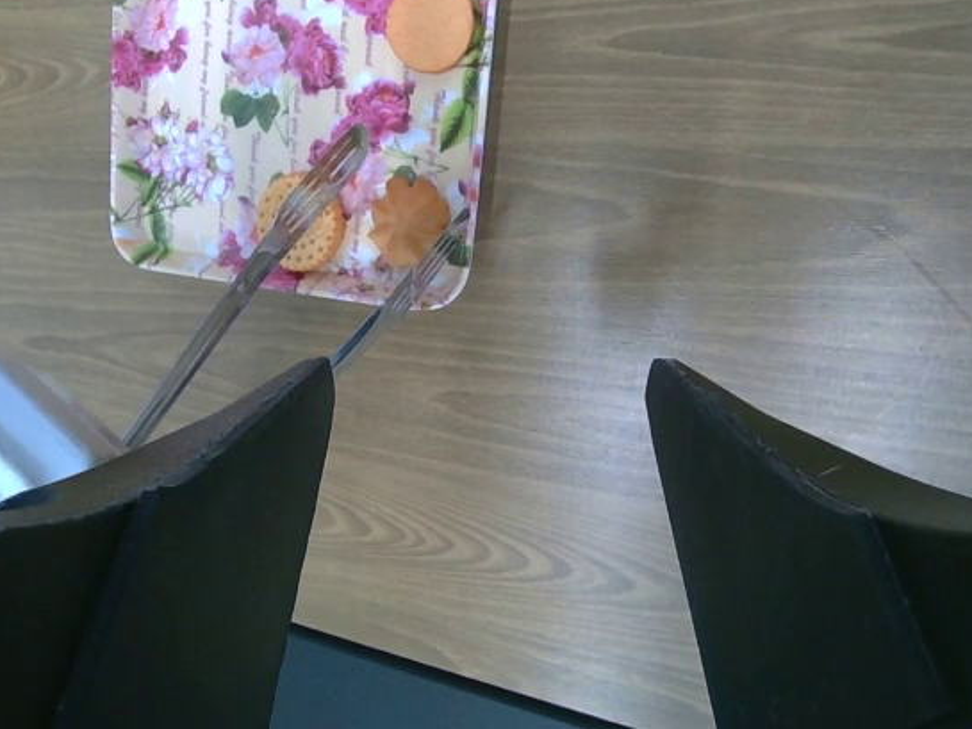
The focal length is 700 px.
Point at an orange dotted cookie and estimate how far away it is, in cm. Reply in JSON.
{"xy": [411, 216], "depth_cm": 32.1}
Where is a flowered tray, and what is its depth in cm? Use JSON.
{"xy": [252, 52], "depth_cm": 35.1}
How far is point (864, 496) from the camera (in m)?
0.078
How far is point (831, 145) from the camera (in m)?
0.272
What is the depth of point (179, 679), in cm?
8.2
